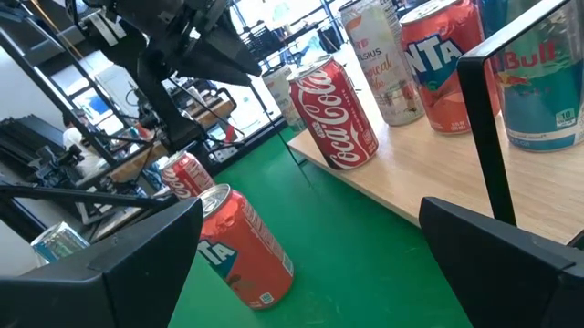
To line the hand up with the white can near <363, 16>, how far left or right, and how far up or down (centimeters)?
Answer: 6.6 cm right and 9.2 cm up should do it.
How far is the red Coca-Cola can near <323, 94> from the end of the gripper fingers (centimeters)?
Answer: Close to 21.0 cm.
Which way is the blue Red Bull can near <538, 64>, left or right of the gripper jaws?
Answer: That's right.
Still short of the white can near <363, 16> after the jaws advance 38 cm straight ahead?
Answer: No
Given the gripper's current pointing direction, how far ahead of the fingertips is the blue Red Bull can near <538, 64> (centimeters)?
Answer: Around 10.8 cm forward.
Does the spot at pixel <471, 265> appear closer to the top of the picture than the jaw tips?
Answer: No.
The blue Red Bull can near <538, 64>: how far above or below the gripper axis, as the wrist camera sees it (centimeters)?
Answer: Estimate: 5.0 cm up.
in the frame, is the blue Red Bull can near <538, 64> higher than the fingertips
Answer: Yes.
